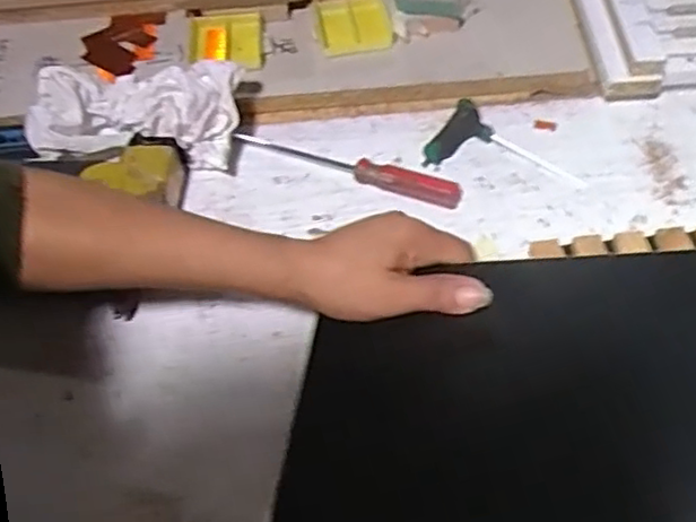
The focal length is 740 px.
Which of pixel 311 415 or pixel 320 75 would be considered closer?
pixel 311 415

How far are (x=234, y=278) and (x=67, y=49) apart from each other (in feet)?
1.200

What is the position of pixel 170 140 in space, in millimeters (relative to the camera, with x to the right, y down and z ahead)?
(-140, -94, 580)

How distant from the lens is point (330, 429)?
0.523 metres

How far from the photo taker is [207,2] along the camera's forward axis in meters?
0.670

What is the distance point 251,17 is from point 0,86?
0.228m

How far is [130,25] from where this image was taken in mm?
697

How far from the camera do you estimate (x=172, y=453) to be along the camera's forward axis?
0.484 meters

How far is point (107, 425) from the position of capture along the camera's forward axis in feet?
1.625

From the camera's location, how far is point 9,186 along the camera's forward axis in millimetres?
411

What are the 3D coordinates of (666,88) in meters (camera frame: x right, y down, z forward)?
(0.275, -0.149, 0.638)

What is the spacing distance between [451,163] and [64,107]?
0.319 metres

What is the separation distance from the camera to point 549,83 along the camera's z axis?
643 millimetres

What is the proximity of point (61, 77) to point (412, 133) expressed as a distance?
29.2 centimetres

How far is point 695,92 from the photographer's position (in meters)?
0.639

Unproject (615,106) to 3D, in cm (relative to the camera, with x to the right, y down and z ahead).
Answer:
(23.2, -13.4, 64.1)

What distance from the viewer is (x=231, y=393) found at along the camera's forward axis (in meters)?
0.508

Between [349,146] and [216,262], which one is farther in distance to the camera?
[349,146]

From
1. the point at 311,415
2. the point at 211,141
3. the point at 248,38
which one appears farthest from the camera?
the point at 248,38

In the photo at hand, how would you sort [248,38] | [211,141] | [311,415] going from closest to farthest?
[311,415], [211,141], [248,38]

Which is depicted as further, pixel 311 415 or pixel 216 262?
pixel 311 415

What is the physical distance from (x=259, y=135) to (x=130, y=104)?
11.0cm

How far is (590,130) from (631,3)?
0.132 metres
